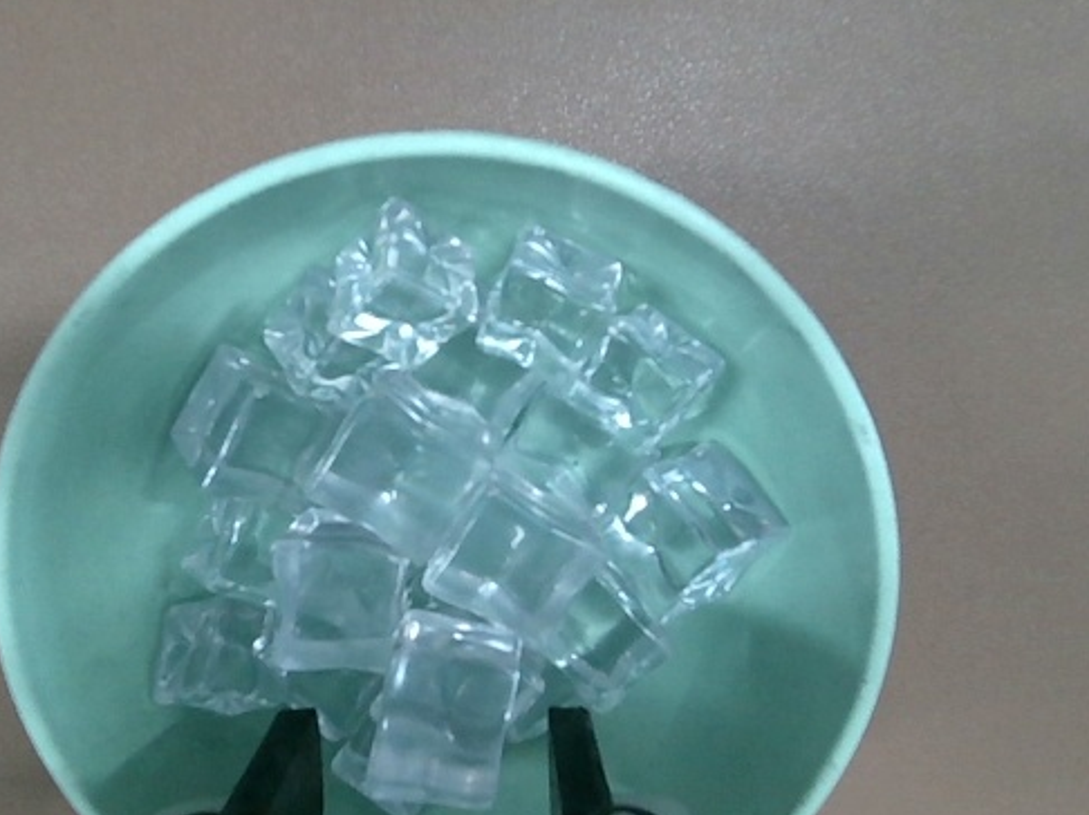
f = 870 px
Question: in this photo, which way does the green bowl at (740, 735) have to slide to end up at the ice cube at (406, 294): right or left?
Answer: left

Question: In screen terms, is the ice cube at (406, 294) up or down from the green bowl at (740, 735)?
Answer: up

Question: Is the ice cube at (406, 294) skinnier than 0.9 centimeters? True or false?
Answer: false

